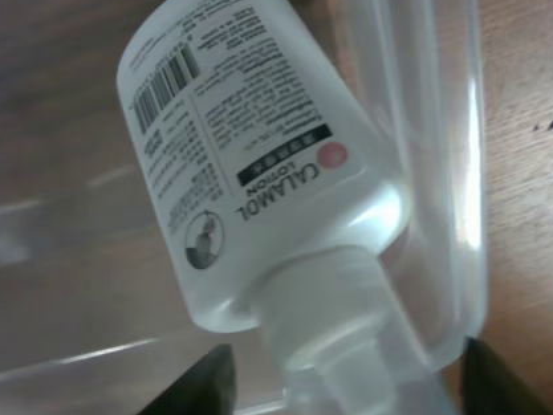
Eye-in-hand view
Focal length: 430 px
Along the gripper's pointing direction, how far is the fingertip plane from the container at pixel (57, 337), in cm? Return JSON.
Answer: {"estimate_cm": 9.6}
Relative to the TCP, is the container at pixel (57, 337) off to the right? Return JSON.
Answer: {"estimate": false}
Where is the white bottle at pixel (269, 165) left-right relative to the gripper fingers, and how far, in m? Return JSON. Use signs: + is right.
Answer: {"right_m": -0.013}
